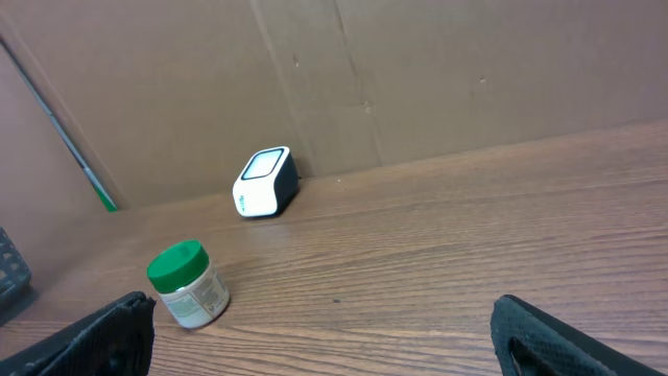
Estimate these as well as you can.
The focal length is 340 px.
### Could you tell me how long the jar is in the real world, in centimeters? Use a full sentence.
A ruler laid along the jar would read about 10.0 centimetres.

### how far is the jar seen at x=182, y=275 from the grey basket seen at x=19, y=276 in real life
Give it in centimeters. Use a full sentence.
Measured point to point, the grey basket seen at x=19, y=276 and the jar seen at x=182, y=275 are 44.5 centimetres apart.

### Now determine: the grey basket or the jar, which is farther from the camera? Use a full sentence.
Comparing the jar and the grey basket, the more distant object is the grey basket.

